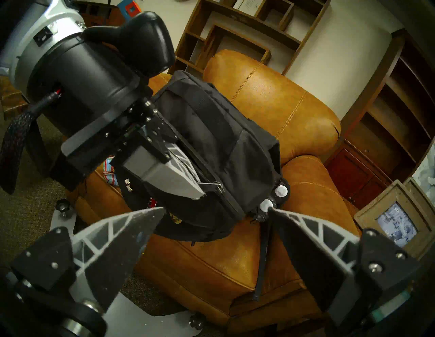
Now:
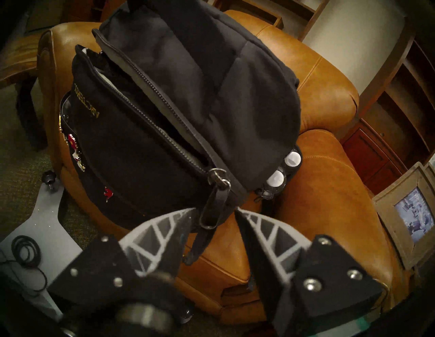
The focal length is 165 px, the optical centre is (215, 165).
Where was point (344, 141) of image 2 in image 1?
[330, 162]
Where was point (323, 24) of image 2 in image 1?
[308, 52]
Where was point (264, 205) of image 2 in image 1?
[262, 227]
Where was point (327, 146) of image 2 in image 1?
[313, 172]
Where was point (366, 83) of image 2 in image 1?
[349, 105]
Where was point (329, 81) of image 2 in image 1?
[313, 114]
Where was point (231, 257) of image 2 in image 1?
[241, 270]
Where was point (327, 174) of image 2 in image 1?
[313, 199]
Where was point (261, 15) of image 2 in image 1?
[251, 47]
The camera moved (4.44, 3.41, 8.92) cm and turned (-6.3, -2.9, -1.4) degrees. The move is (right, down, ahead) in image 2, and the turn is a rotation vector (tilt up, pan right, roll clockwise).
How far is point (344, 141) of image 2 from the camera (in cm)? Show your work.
Match in image 1: (330, 162)
Lens distortion: too large to triangulate
Depth by eye ≈ 121.2 cm
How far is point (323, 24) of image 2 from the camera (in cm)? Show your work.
Match in image 1: (308, 52)
Lens distortion: too large to triangulate
Depth by eye ≈ 117.4 cm
